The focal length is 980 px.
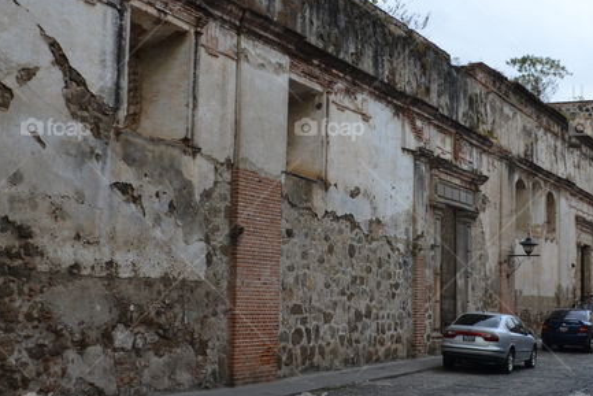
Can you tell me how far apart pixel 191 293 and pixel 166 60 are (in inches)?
144

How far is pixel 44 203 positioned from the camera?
1213 centimetres

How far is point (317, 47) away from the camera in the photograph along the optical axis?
18784 millimetres

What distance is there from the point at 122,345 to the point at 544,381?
28.9ft

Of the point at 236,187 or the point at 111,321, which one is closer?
the point at 111,321

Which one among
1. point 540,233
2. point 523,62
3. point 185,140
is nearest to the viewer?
point 185,140

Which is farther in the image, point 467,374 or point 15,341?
point 467,374

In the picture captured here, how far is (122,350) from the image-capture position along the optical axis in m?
13.4

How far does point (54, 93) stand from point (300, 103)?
7.63 meters

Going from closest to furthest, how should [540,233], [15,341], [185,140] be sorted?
1. [15,341]
2. [185,140]
3. [540,233]

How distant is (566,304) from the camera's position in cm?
3707

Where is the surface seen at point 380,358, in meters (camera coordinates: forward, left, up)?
(21.07, -1.79, -3.42)

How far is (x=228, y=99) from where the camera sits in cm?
1627

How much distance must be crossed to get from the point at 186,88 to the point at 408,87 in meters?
8.94

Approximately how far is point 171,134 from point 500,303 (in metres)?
16.5

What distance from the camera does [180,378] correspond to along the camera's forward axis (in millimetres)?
14690

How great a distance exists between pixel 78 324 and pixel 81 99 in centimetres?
292

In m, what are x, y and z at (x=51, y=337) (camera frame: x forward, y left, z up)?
(12.16, 3.02, -1.72)

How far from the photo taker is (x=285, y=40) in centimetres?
1787

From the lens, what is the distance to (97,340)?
42.4 ft

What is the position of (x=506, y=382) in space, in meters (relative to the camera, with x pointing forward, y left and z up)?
(18.32, -3.90, -3.43)

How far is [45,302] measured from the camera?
12091 millimetres

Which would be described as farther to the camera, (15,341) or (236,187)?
(236,187)
